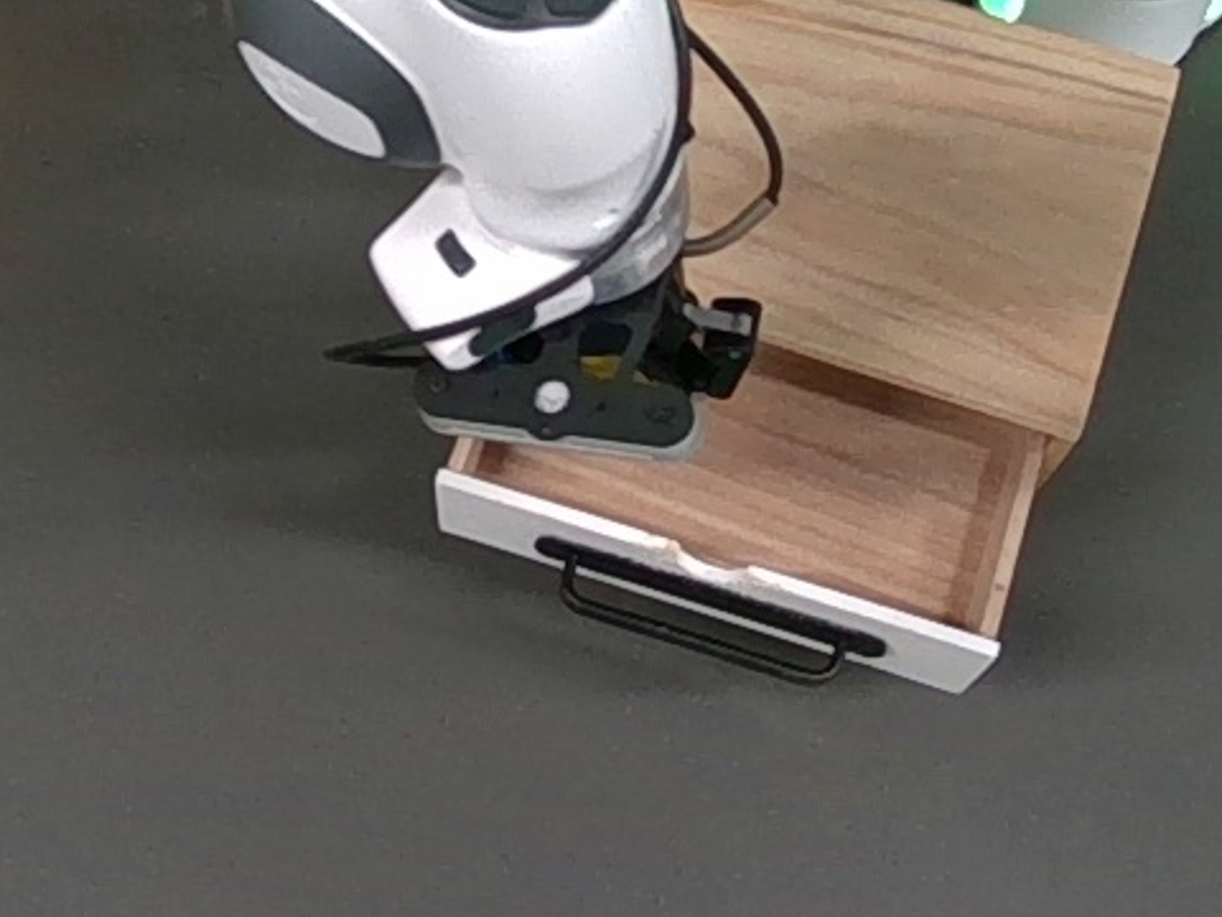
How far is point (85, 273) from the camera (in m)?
1.212
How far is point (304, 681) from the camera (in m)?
1.097
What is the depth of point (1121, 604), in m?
1.089
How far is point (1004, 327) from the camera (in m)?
0.925
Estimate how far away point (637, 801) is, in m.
1.060
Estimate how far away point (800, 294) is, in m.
0.942
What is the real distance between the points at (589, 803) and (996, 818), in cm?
25.4
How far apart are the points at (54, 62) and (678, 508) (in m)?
0.623
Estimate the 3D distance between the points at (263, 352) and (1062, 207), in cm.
52.9
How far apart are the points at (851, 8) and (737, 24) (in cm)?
7.0
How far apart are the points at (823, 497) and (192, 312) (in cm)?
47.3
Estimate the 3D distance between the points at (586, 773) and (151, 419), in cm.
39.1
